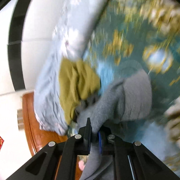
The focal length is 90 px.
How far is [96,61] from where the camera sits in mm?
364

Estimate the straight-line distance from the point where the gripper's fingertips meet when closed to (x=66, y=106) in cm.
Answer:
33.0

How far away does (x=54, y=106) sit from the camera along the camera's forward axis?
29.84 inches

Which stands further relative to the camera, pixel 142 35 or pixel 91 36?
pixel 91 36

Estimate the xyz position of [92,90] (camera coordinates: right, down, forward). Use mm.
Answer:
(12, 3, 361)

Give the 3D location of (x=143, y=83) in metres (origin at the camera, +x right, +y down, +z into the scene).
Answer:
(0.088, -0.013, 0.122)

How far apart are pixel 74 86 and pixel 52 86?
447 mm

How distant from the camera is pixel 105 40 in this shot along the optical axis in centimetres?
30.1

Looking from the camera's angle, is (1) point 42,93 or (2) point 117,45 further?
(1) point 42,93

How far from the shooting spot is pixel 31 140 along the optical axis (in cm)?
77.2

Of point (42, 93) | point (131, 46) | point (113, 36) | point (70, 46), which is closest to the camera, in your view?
point (131, 46)

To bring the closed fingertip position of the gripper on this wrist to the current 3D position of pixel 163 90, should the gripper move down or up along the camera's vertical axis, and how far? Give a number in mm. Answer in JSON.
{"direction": "up", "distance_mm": 49}

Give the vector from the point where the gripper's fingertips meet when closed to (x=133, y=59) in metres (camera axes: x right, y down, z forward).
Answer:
(0.123, -0.140, 0.096)

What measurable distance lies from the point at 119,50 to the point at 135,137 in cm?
30.4

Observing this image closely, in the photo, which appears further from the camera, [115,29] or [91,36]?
[91,36]

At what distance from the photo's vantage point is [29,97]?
1.118 meters

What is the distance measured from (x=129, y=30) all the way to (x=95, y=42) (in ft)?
0.597

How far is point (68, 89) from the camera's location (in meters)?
0.428

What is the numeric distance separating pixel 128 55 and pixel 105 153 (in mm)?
261

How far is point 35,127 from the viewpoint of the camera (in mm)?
891

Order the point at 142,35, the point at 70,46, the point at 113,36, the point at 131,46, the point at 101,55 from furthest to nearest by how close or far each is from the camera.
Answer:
the point at 70,46 → the point at 101,55 → the point at 113,36 → the point at 131,46 → the point at 142,35

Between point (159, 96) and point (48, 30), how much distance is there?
1548mm

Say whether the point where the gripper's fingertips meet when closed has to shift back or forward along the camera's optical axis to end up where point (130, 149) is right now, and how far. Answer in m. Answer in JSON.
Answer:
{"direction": "back", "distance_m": 0.071}

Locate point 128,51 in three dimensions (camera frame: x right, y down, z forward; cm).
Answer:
(11.8, -12.2, 23.1)

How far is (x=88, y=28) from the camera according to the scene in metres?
0.327

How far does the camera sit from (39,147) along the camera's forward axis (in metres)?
0.743

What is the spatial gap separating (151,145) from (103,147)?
9.93 inches
